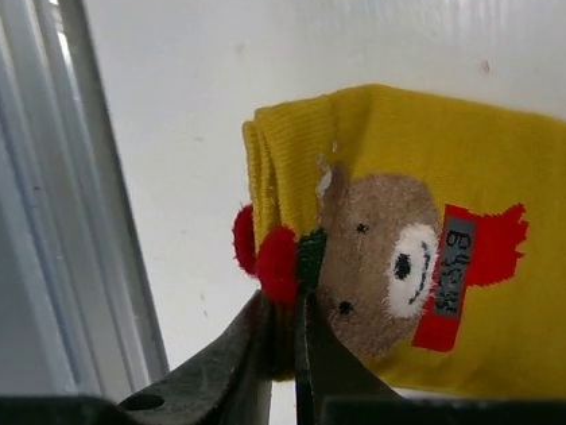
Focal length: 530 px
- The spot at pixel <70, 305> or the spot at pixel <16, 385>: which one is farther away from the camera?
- the spot at pixel <16, 385>
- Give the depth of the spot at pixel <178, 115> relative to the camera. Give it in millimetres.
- 207 millimeters
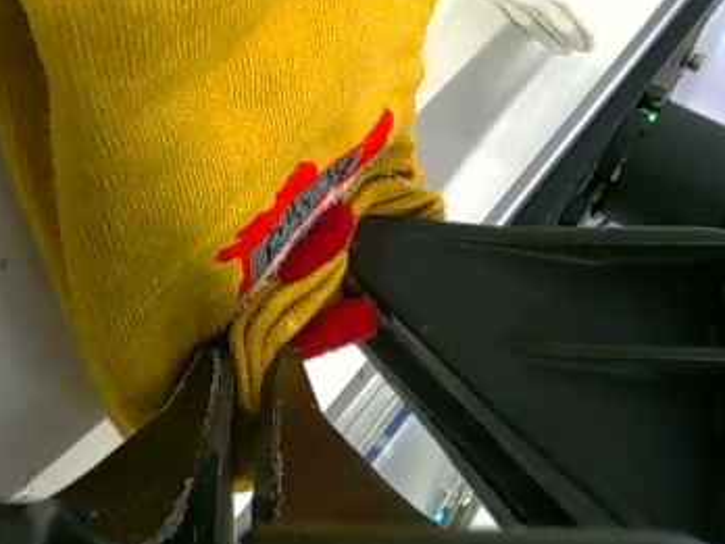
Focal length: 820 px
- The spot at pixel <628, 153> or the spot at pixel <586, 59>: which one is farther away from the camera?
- the spot at pixel <628, 153>
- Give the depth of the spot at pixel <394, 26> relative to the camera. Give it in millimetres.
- 128 millimeters
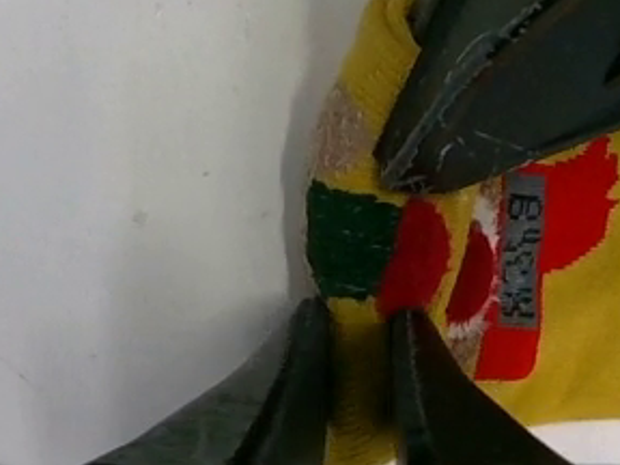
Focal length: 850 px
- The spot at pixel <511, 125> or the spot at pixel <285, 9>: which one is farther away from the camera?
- the spot at pixel <285, 9>
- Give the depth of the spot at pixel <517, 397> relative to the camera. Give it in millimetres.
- 162 millimeters
